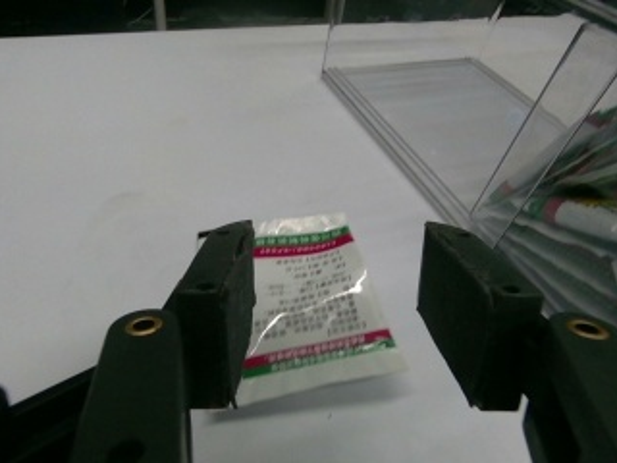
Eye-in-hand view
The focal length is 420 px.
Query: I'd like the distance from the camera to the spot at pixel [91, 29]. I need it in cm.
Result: 140.1 centimetres.
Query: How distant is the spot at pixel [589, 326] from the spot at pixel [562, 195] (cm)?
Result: 13.4 centimetres.
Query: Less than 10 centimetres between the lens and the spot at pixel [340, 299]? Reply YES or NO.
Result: NO.
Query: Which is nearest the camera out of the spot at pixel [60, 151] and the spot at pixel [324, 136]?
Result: The spot at pixel [60, 151].
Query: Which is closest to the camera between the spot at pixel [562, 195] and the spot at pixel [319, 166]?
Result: The spot at pixel [562, 195].
